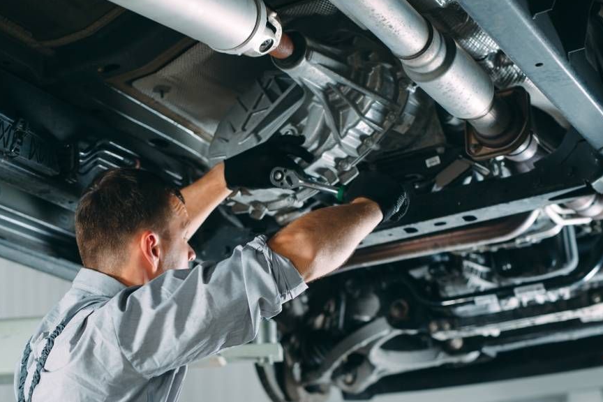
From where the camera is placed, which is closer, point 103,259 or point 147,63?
point 103,259

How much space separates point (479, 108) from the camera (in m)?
2.78

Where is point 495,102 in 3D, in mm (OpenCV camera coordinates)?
(551, -278, 2908)

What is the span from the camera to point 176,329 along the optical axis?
6.76ft

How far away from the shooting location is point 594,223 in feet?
13.2

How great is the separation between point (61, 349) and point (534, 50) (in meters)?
1.30

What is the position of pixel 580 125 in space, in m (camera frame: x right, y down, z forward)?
(0.76, -0.20, 2.79)

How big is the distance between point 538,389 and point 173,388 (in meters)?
5.20

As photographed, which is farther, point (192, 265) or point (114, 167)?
point (192, 265)

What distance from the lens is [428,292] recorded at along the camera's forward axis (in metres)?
4.41

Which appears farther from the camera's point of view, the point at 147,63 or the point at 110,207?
the point at 147,63

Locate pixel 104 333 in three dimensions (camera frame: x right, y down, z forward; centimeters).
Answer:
(-42, 28, 211)

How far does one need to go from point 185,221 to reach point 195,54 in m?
0.61

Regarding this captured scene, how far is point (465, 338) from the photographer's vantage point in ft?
16.2

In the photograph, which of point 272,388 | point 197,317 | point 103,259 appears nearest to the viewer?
point 197,317

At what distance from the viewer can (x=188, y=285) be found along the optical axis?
2.10 metres

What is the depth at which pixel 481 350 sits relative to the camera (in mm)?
4982

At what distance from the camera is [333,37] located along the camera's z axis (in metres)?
2.94

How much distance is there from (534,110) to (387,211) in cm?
98

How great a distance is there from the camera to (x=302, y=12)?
9.30ft

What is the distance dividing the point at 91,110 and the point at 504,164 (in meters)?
1.34

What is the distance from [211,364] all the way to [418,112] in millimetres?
1205

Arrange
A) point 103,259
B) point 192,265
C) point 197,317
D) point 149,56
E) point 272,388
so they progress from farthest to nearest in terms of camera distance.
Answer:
point 272,388 → point 192,265 → point 149,56 → point 103,259 → point 197,317
